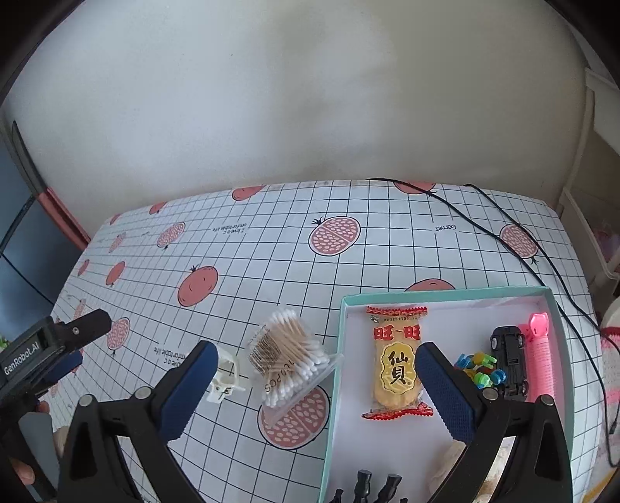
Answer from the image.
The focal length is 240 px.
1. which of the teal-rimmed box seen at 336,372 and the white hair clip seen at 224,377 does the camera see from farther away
the white hair clip
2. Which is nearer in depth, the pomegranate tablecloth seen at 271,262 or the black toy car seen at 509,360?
the black toy car
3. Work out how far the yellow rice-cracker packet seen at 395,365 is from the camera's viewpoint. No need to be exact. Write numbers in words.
seventeen centimetres
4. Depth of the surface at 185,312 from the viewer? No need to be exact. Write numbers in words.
twenty-eight centimetres
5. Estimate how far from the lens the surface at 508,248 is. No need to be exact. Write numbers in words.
twenty-two centimetres
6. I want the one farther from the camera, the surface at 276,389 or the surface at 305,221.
the surface at 305,221
